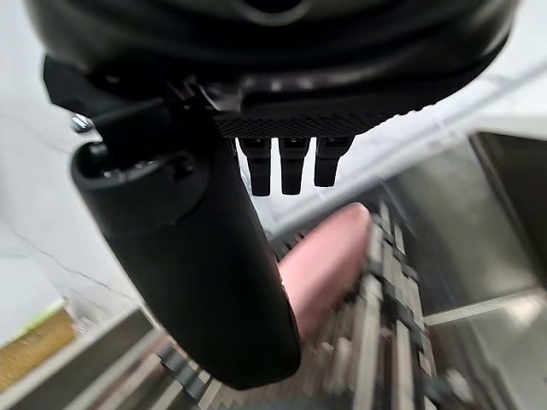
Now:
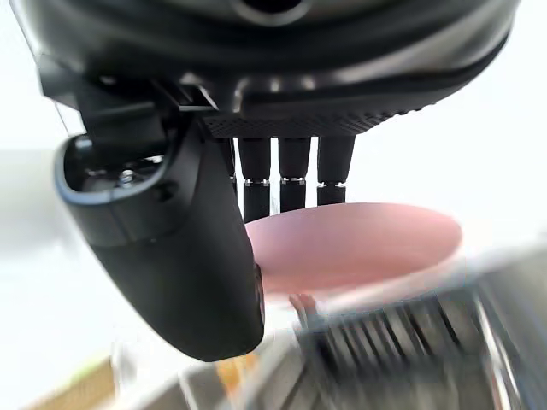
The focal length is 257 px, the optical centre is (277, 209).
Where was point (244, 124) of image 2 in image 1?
on the gripper
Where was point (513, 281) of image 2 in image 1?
[406, 188]
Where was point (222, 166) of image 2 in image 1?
on the gripper
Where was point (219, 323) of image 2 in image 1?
on the gripper
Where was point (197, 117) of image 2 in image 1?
on the gripper
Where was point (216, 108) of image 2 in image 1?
on the gripper
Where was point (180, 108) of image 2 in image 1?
on the gripper
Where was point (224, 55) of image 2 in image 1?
on the gripper
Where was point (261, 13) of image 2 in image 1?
on the gripper
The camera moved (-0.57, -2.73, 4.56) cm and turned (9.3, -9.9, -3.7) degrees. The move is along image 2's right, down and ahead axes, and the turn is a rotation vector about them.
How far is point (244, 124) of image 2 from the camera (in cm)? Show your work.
Same point in image 1: it moves with the camera, so can't triangulate
Depth by eye: about 6.8 cm
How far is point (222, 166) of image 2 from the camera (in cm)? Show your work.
Same point in image 1: it moves with the camera, so can't triangulate
Depth by eye: about 6.3 cm
